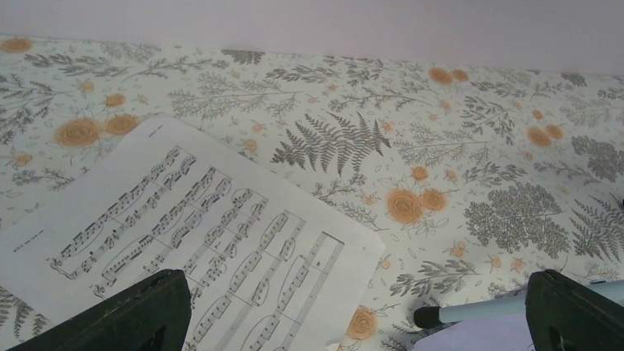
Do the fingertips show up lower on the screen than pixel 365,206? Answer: yes
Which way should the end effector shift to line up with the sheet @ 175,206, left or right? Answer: left
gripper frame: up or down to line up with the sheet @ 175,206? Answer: down
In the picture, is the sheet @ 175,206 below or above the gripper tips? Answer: above
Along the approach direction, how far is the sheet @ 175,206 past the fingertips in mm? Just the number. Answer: 229
